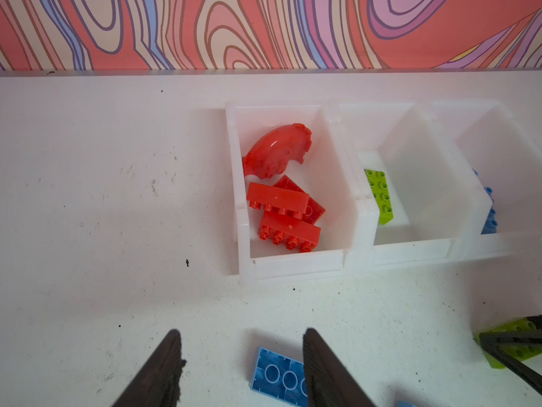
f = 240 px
If someone who confuses left with right were asked to point at the object on the left here, which would they point at, the blue brick seen at x=279, y=381 or the green brick seen at x=375, y=176? the green brick
If the blue brick seen at x=279, y=381 were nudged slightly rightward in the image, would it get farther sideways from the green brick seen at x=375, y=176? no
If objects were handed over in order from the top of the image to the bottom, which of the blue brick seen at x=279, y=381 or the red block seen at x=281, y=227 would be handed over last? the blue brick
Scanning the camera image from right to left, does the red block seen at x=281, y=227 show up later than the gripper? no
